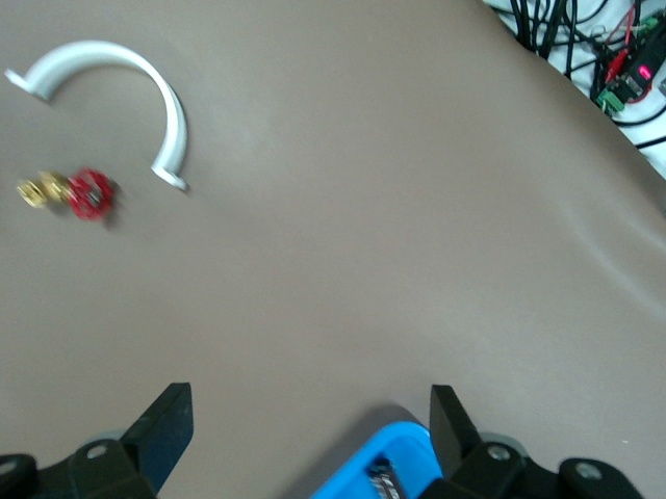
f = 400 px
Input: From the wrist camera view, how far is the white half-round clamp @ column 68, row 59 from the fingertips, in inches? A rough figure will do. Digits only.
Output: 18
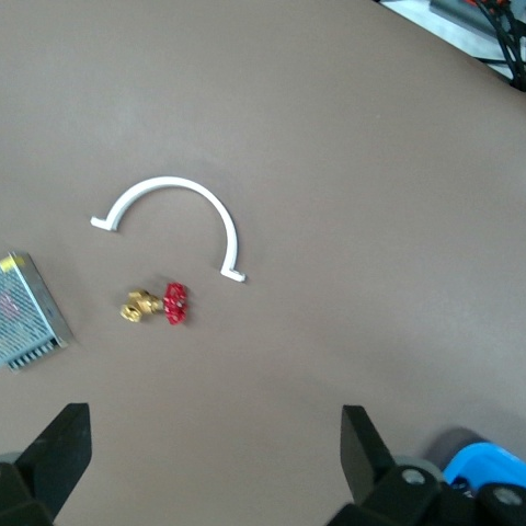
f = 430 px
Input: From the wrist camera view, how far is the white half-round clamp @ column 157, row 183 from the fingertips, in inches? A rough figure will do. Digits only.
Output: 16
